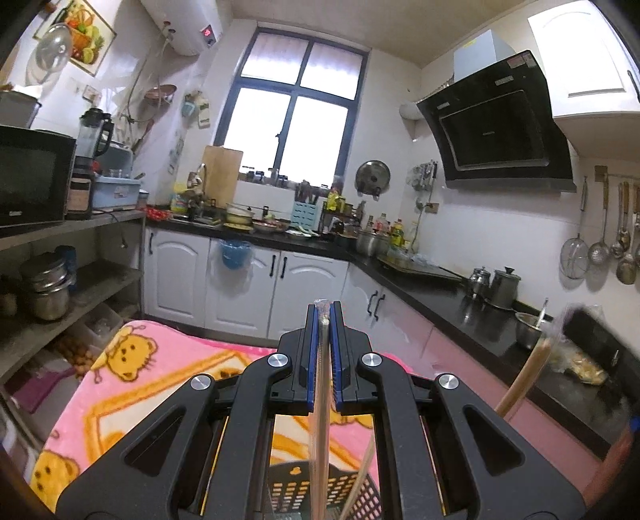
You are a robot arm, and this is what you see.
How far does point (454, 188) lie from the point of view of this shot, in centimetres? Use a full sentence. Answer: The camera is separated from point (454, 188) by 135.1 cm.
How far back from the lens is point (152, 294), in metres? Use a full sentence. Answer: Point (152, 294) has a depth from the camera of 1.259 m.
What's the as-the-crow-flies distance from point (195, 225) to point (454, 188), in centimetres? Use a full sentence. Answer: Between point (195, 225) and point (454, 188), the distance is 156.3 cm.
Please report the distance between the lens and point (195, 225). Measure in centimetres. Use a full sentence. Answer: Measured from the camera, point (195, 225) is 124.7 cm away.
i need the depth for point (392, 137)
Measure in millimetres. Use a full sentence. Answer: Point (392, 137) has a depth from the camera of 1913 mm.
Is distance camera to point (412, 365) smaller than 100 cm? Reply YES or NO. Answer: YES
